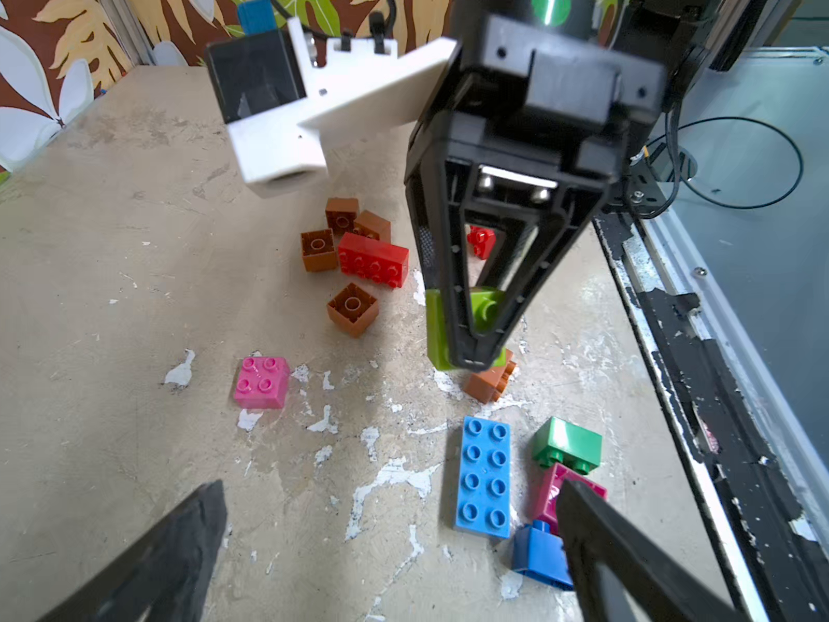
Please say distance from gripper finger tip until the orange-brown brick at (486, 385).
~16.3 cm.

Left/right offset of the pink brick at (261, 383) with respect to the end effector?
Left 9.6 cm.

